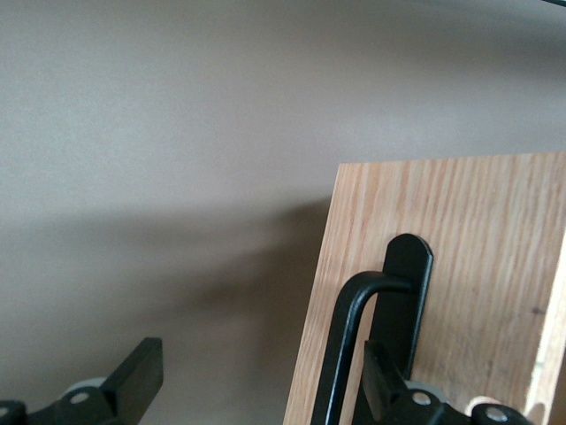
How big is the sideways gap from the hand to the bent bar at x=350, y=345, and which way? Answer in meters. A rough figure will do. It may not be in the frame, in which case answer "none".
Right by 0.04 m
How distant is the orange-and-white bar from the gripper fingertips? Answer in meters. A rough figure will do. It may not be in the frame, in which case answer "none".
none
